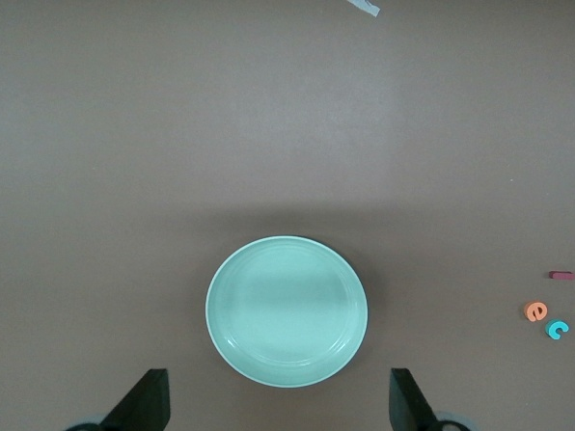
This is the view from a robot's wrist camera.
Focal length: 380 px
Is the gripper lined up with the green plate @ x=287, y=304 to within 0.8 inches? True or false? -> False.
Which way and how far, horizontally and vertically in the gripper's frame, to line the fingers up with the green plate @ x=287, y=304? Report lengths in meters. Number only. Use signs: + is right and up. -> (-0.01, -0.05)
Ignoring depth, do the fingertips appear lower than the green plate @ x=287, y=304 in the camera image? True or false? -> True.
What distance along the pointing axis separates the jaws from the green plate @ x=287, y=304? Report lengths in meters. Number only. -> 0.30
